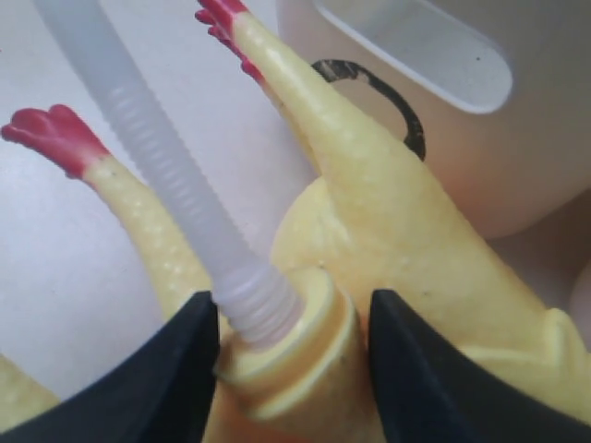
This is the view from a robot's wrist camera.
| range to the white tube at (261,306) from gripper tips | 1.0 in |
